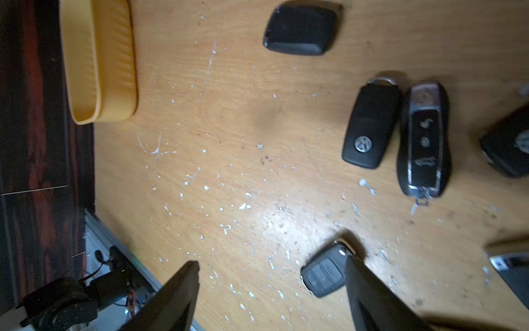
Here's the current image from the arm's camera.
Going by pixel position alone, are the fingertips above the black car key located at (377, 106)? No.
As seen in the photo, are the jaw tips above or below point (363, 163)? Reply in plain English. The jaw tips appear below point (363, 163) in the photo.
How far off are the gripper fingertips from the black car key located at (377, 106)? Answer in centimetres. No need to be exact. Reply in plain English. About 14 centimetres straight-line.
